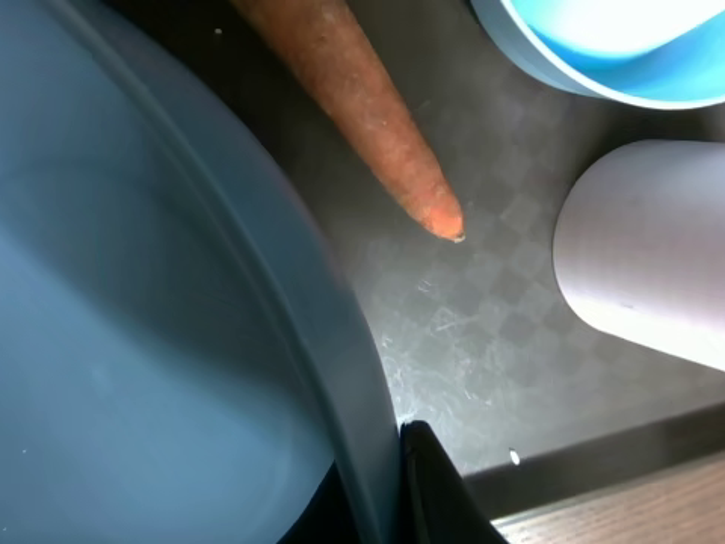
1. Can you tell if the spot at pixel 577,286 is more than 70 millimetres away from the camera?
yep
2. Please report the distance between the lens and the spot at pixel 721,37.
148 millimetres
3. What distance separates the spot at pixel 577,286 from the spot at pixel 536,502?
94 millimetres
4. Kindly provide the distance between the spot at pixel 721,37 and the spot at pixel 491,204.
88 millimetres
